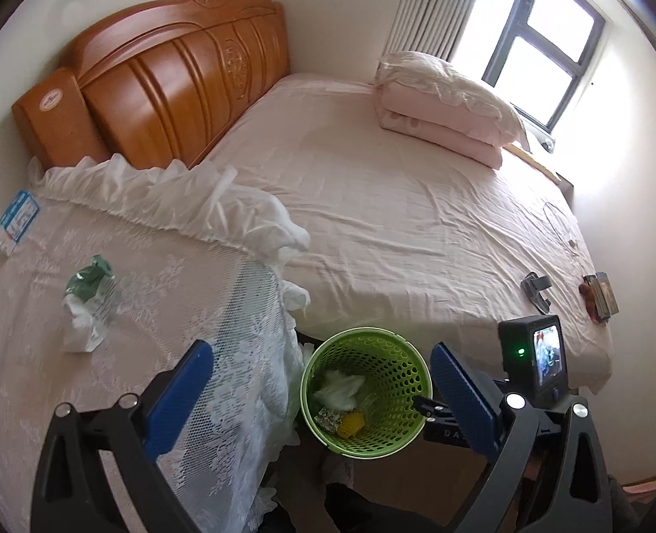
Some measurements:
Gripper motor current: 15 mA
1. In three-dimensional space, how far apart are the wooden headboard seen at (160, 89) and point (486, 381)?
80 cm
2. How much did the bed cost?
The photo can't show what the bed cost.
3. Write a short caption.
A bedroom seen from above, with a bed by a window and a green basket on the floor.
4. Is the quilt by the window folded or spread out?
Folded
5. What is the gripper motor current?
15 mA
